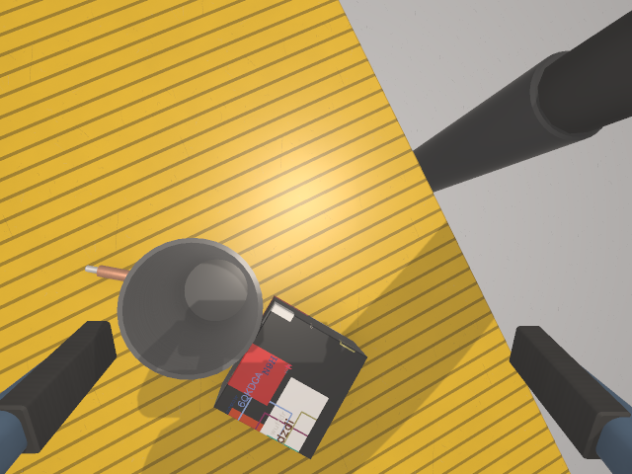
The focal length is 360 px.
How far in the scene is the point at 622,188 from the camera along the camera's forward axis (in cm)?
123.7

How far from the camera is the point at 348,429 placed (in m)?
0.33

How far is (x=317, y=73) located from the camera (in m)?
0.34

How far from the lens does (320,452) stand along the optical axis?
32.9 centimetres

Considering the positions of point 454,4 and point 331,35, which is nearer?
point 331,35

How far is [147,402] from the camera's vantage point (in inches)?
12.30

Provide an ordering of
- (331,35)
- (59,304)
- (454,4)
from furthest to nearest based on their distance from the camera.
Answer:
(454,4)
(331,35)
(59,304)

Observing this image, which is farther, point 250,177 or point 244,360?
point 250,177

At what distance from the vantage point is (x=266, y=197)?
331 mm

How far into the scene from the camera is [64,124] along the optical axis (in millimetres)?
312

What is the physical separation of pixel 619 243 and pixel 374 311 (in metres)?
1.32

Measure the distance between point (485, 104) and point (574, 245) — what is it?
103.6 centimetres

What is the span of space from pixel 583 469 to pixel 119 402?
150.0 cm

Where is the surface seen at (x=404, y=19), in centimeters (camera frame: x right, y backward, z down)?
(28.5, -115.9, -70.3)

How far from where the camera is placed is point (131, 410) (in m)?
0.31

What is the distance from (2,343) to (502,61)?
142.6 centimetres

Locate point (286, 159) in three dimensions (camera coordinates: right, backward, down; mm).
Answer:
(-27, -335, -72)
